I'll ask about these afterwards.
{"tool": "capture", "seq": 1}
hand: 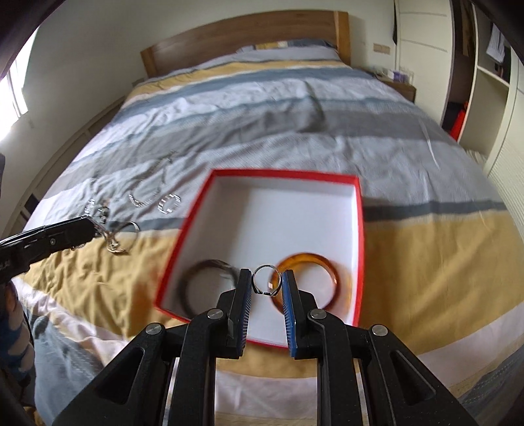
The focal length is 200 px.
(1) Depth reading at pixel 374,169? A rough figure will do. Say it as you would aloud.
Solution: twenty-eight centimetres
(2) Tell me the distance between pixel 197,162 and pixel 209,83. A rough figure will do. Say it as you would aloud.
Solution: eighty-seven centimetres
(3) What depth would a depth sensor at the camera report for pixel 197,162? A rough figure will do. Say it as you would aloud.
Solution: thirty-seven centimetres
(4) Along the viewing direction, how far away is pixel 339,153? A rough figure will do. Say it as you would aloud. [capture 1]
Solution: thirty-two centimetres
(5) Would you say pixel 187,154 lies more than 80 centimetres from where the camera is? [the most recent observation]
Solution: nope
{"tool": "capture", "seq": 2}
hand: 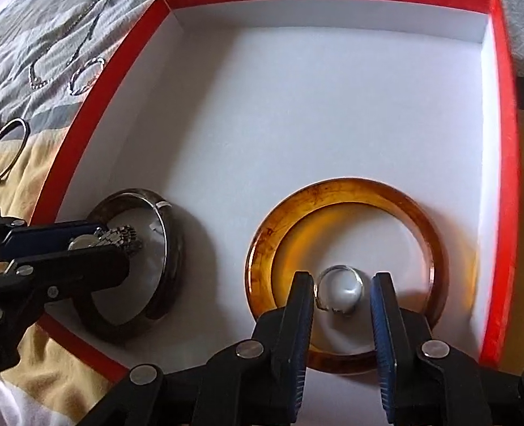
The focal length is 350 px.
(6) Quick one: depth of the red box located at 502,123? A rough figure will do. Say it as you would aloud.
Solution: eleven centimetres
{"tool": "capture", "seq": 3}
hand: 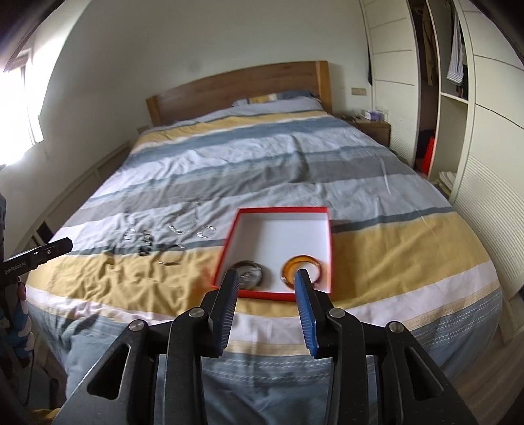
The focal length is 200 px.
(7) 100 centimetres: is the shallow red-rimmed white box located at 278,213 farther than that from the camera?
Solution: nope
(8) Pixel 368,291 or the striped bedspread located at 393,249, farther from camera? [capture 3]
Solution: the striped bedspread located at 393,249
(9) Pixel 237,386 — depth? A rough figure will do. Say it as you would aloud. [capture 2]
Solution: seven centimetres
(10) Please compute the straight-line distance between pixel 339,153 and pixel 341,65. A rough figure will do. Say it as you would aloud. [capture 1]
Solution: one hundred twelve centimetres
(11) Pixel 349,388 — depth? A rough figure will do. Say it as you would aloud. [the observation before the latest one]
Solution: eleven centimetres
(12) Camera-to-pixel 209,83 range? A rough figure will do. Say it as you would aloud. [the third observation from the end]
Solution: ninety centimetres
